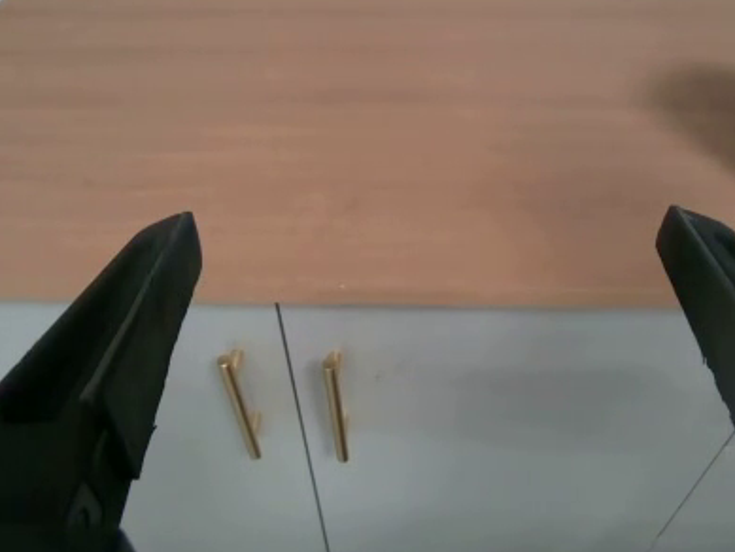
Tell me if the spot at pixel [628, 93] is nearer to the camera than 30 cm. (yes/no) no
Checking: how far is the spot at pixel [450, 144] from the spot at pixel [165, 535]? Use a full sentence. The direct distance between the spot at pixel [450, 144] and the spot at pixel [165, 535] works out to 69.7 cm.
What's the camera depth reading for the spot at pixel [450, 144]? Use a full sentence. The spot at pixel [450, 144] sits 54.3 cm from the camera.
